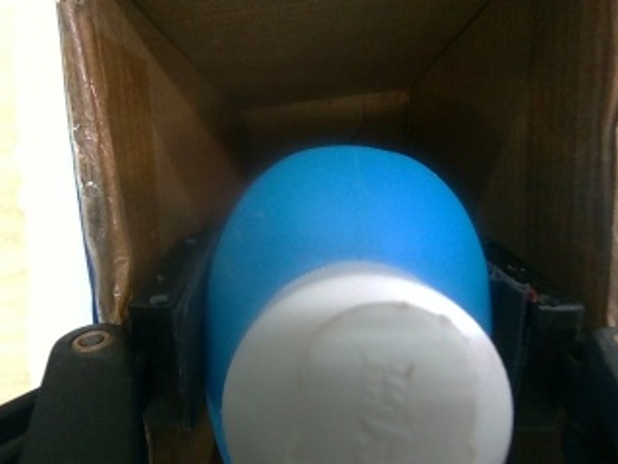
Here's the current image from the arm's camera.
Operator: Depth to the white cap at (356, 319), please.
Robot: 5.6 cm
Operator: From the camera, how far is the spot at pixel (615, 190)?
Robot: 7.5 cm
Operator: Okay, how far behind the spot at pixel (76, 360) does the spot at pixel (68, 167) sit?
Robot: 18.6 cm
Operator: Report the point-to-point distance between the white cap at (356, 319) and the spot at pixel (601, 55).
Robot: 6.7 cm
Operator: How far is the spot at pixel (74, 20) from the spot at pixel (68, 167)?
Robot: 20.5 cm
